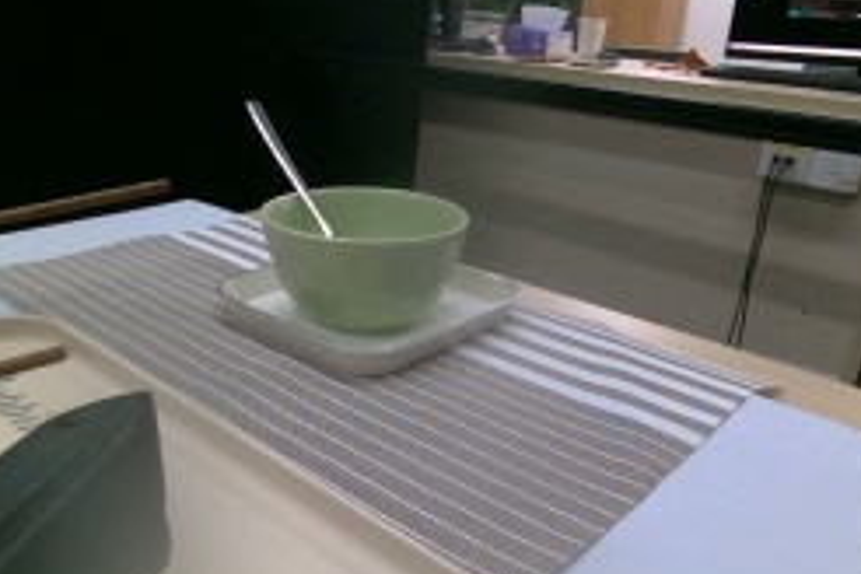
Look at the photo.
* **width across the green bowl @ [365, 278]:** 10.1 cm
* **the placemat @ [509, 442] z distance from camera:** 35.3 cm
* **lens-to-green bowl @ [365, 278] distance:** 40.9 cm
